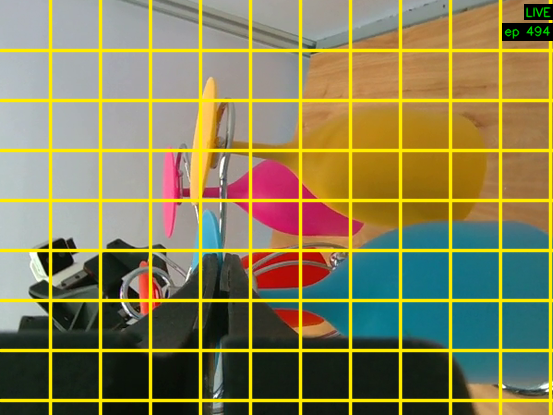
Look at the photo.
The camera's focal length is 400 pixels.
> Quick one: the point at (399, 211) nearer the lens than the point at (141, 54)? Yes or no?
Yes.
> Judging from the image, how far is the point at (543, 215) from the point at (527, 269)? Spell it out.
Twenty-nine centimetres.
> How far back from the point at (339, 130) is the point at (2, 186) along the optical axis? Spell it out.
Forty-seven centimetres.
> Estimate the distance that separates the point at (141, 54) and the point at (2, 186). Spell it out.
Thirty-seven centimetres.
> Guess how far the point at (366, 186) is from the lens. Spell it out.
Twenty-four centimetres.
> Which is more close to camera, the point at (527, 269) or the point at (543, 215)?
The point at (527, 269).
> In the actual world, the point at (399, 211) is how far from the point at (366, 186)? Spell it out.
Three centimetres.
